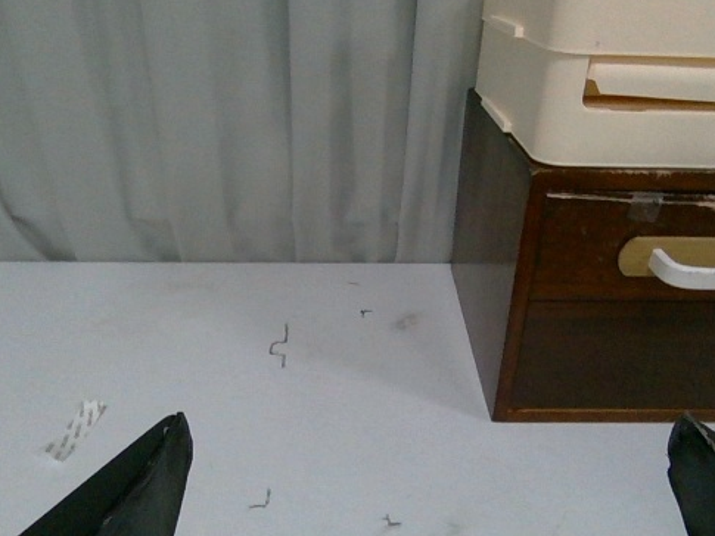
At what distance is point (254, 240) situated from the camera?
0.706 meters

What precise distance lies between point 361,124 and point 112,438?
1.273ft

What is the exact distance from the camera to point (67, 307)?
62.9cm

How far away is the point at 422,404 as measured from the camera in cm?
50.7

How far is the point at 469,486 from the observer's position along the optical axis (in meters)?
0.426

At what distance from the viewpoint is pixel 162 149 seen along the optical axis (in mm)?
641

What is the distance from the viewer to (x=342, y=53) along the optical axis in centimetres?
59.2

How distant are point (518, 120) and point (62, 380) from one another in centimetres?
44.5

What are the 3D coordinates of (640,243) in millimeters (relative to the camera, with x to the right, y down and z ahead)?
(196, -17, 404)

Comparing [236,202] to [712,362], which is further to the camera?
[236,202]

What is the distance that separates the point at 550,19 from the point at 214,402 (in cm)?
38.7

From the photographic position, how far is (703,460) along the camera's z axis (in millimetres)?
89

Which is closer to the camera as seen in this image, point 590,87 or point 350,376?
point 590,87

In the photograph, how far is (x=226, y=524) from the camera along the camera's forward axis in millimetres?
391

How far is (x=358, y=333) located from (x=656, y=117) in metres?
0.336

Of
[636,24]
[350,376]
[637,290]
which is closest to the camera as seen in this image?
[636,24]

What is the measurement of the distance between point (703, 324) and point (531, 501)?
18.8 cm

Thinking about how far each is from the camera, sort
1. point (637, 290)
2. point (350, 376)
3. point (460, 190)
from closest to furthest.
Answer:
1. point (637, 290)
2. point (350, 376)
3. point (460, 190)

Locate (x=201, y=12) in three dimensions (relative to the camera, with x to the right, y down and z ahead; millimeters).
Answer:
(-148, -242, 569)

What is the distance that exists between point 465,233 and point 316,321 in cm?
18.1

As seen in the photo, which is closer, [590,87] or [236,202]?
[590,87]

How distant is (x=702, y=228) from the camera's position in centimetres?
40.1

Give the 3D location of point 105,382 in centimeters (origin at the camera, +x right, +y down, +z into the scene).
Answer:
(-22.6, 10.3, 52.4)
